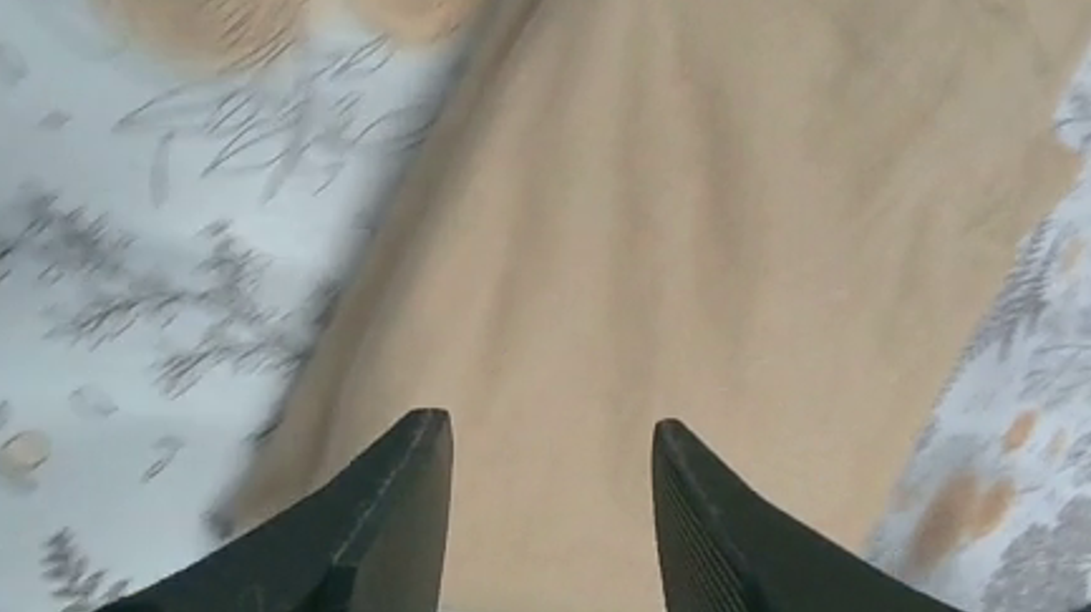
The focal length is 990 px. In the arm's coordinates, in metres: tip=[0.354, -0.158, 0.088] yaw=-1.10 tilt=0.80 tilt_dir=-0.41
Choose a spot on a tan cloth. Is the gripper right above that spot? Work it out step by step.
Tan cloth: at (742, 159)
Spot straight below the gripper: (325, 297)
Offset right in the image ≈ 0.109 m
Offset up in the image ≈ 0.014 m
Image right, in the arm's axes = (cos(yaw), sin(yaw)) = (cos(-1.10), sin(-1.10)) = (0.454, -0.891)
Image up, in the arm's axes = (-sin(yaw), cos(yaw)) = (0.891, 0.454)
Move = offset right × image right + offset up × image up = 0.109 × (0.454, -0.891) + 0.014 × (0.891, 0.454) = (0.062, -0.091) m
Goal = tip + move = (0.354, -0.158) + (0.062, -0.091) = (0.416, -0.249) m
Length of the move = √(0.062² + (-0.091)²) = 0.110 m
Lined up (within 0.02 m)? 0.110 ≥ 0.02, so no
